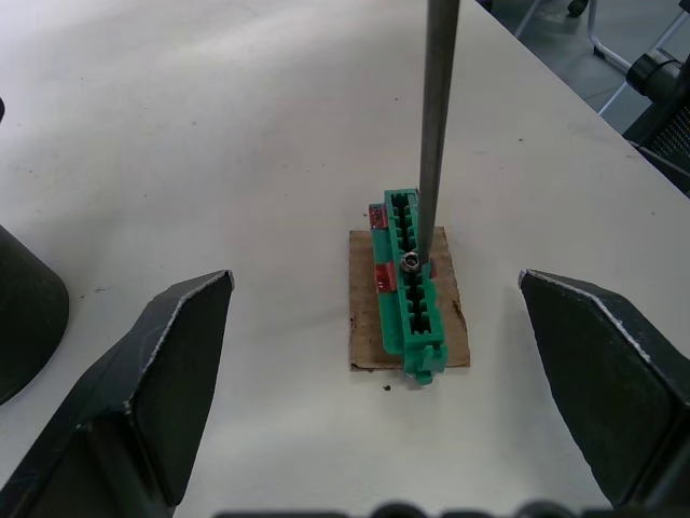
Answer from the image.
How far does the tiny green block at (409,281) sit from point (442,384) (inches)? 0.9 inches
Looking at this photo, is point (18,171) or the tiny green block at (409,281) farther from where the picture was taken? Point (18,171)
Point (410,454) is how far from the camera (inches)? 3.4 inches
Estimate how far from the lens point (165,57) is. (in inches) 7.2 inches
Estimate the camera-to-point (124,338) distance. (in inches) 2.7 inches
